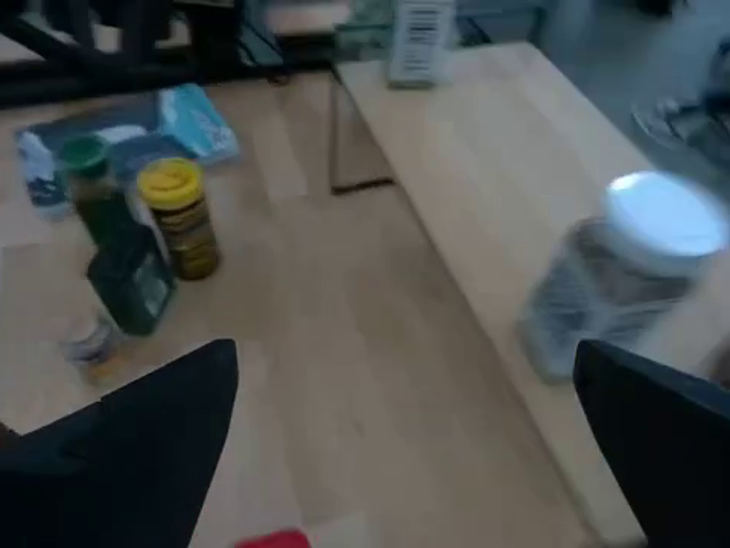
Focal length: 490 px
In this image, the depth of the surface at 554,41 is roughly 240 centimeters.
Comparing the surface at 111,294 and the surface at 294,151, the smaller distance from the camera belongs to the surface at 111,294.
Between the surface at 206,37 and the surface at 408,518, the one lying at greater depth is the surface at 206,37.
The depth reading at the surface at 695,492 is 7 centimeters.
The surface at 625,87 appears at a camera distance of 218 centimeters.
